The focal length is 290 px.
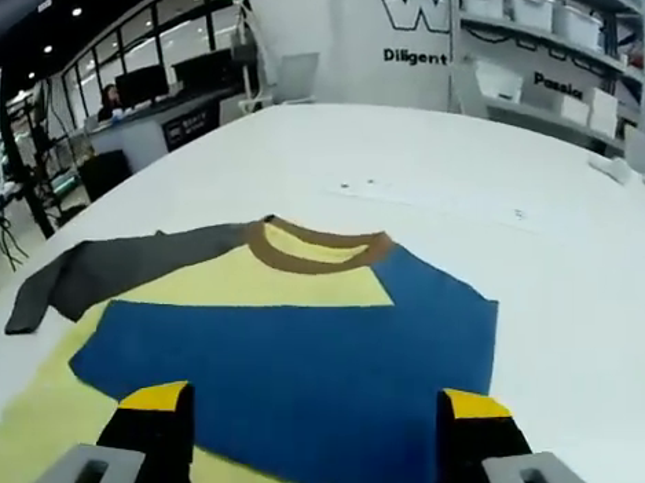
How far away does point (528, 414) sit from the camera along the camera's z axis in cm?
12.2

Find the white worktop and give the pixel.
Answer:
[571,273]

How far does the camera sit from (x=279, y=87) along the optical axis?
6.587 ft

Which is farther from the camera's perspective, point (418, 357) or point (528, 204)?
point (528, 204)

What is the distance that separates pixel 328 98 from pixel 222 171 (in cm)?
222.4

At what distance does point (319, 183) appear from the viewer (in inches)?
15.09

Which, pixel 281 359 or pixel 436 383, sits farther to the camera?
pixel 281 359

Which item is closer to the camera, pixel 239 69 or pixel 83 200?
pixel 239 69

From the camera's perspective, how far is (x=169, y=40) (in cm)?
277.0

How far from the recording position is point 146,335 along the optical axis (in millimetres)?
187

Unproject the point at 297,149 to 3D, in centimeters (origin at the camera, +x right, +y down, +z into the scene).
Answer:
(-4.4, -16.9, 51.1)

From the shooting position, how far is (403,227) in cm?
28.9

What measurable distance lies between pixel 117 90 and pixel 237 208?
2.551 m

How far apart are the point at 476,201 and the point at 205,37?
3.725 meters

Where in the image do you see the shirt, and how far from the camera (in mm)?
[266, 368], 167 mm

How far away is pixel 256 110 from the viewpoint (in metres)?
2.199

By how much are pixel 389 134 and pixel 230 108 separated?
189.2 cm

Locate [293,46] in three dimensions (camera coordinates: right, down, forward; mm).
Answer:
(-207, -1532, 1887)

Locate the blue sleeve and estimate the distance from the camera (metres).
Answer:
[308,373], 0.163 metres

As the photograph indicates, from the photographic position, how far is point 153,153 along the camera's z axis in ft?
5.828
